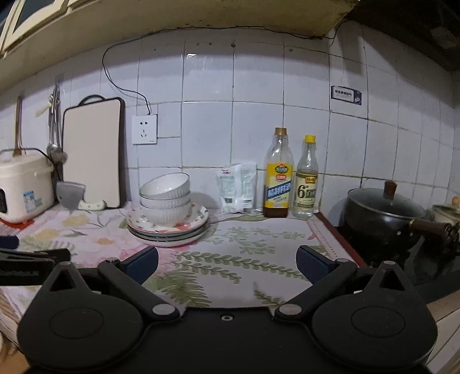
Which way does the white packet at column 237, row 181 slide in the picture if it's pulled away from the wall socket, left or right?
right
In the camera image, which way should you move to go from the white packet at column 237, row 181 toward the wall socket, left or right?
left
